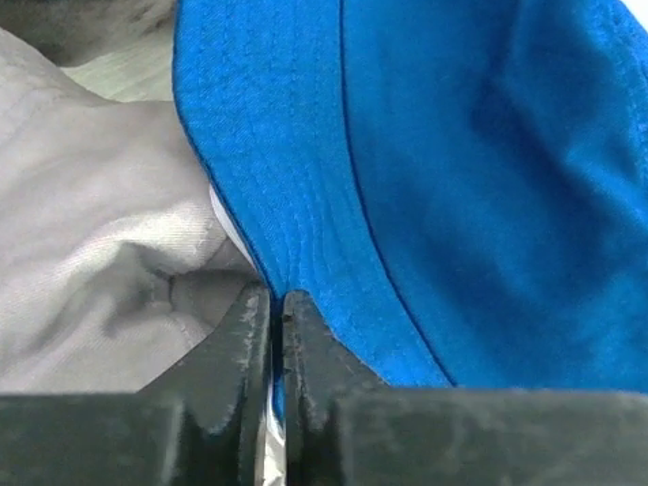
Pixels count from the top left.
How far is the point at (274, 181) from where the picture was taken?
Approx. 5.7 in

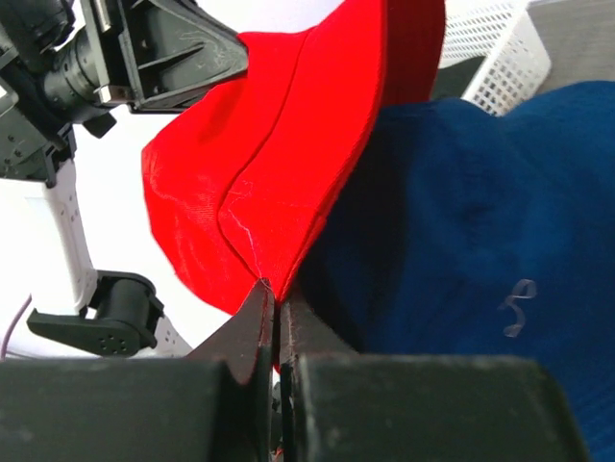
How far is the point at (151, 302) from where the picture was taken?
Approx. 20.8 in

